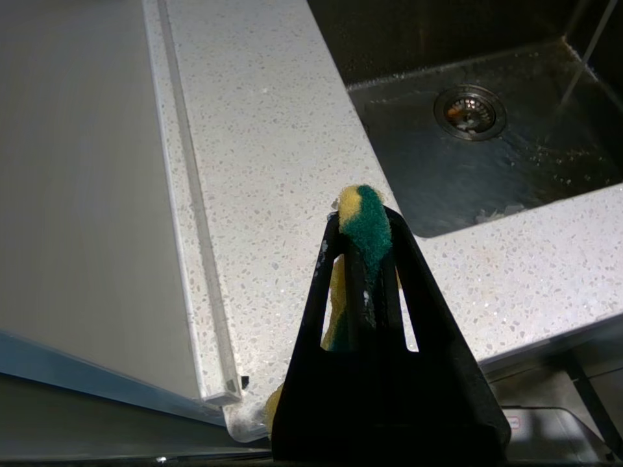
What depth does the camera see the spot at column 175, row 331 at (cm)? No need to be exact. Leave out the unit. 24
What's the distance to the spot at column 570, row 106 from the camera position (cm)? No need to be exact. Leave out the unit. 69
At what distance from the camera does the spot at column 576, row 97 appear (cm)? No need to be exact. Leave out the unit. 70
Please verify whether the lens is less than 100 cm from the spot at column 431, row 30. Yes
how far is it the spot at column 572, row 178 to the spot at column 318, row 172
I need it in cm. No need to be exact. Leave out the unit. 46
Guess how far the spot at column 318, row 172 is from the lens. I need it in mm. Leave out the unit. 380
